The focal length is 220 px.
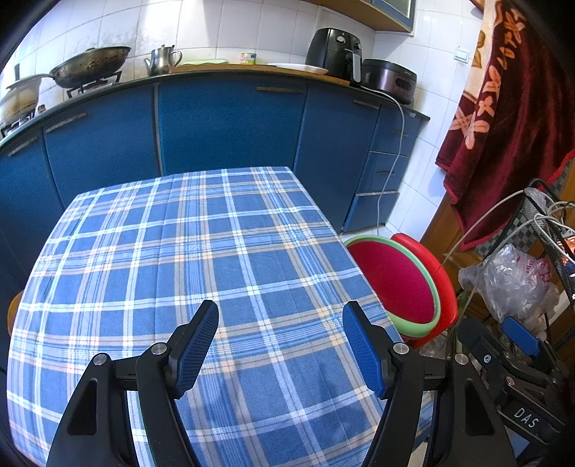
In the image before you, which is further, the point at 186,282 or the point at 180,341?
the point at 186,282

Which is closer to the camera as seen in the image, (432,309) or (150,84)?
(432,309)

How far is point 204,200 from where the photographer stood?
1.245 feet

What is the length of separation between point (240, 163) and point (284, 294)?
557 millimetres

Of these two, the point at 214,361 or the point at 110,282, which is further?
the point at 110,282

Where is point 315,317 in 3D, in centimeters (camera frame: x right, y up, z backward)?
(3.7, -8.0, -23.8)

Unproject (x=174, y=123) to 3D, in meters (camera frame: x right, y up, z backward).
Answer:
(-0.301, 0.339, -0.497)

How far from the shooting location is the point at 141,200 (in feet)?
1.193

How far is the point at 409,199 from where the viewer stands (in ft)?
3.833

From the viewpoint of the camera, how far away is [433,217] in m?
1.016

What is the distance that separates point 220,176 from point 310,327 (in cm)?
36.4

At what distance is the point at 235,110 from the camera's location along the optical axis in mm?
554

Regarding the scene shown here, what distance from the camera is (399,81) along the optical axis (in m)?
0.721

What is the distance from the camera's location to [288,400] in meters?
0.168

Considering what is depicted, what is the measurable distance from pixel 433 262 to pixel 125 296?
1.936ft

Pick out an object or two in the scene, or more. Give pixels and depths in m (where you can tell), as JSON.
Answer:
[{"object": "red towel", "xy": [503, 119]}, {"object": "wok", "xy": [90, 65]}, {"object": "blue checked tablecloth", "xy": [173, 252], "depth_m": 0.281}, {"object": "chair", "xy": [399, 284], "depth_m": 0.474}]

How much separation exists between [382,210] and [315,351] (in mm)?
1233

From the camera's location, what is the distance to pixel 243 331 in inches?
8.49
